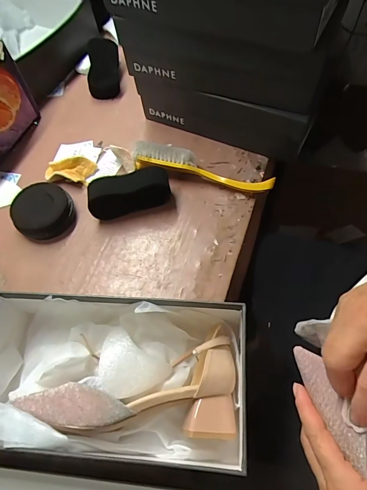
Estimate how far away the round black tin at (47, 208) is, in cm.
53.1
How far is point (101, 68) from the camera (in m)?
0.674
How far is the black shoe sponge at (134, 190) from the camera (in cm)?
52.1
